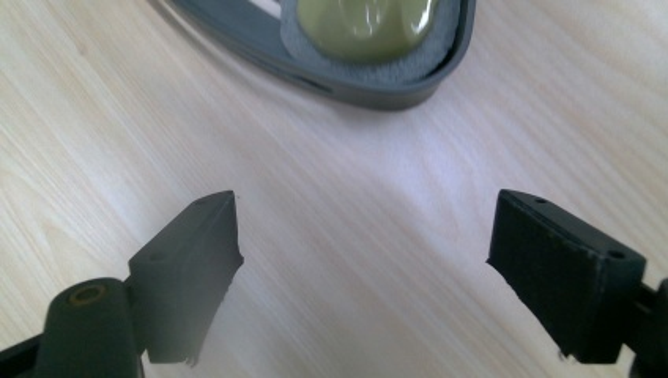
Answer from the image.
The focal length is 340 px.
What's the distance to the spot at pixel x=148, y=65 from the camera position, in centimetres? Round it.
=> Approx. 18 centimetres.
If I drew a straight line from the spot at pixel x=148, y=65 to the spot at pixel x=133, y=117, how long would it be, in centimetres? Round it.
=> Approx. 3 centimetres.
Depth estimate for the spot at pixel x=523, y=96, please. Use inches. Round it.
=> Approx. 7 inches.
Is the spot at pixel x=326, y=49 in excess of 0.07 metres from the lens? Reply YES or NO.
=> YES.
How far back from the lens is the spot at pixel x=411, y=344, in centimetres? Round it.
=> Approx. 18 centimetres.
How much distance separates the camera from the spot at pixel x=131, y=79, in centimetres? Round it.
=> Approx. 18 centimetres.
